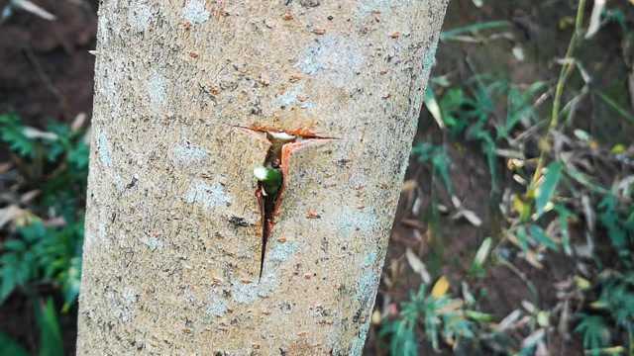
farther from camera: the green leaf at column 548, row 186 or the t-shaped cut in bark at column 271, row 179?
The green leaf.
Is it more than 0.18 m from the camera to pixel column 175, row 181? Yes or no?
Yes.
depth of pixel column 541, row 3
0.742 m.
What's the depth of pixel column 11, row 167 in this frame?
0.712 m.
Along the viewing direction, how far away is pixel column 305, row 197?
0.378 m.
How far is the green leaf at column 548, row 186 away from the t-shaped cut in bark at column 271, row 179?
0.311 m.
